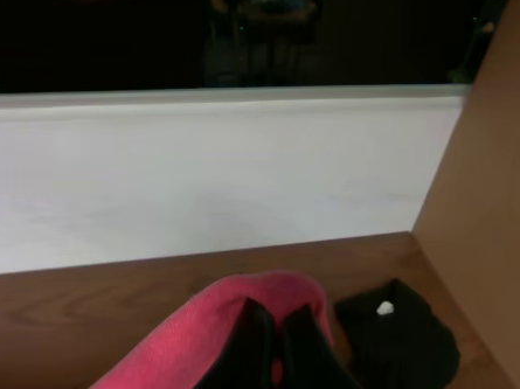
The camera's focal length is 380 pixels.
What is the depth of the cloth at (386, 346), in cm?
68.7
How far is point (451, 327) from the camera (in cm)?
76.3
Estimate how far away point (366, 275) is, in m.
0.855
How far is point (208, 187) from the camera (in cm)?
75.8
